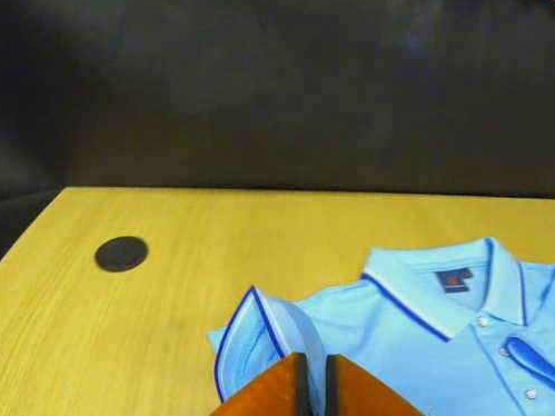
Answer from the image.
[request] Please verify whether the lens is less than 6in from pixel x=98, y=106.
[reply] No
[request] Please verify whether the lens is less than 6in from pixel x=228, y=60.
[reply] No
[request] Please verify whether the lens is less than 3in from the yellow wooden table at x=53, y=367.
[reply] No
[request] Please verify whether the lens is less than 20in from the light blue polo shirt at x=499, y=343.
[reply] Yes
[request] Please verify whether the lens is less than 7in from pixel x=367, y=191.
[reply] No
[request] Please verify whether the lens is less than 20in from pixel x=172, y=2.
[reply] Yes
